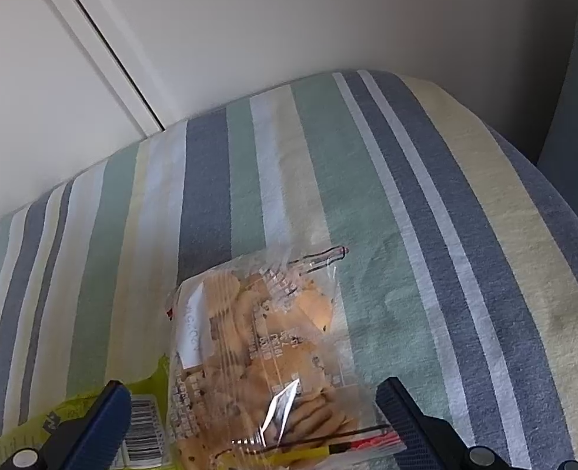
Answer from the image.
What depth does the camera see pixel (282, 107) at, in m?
0.240
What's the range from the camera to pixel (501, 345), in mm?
117
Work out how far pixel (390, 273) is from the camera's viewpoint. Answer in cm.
15.1
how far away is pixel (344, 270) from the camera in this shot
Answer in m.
0.158
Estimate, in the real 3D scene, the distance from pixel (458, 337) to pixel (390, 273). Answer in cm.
4.0
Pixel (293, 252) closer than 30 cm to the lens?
Yes
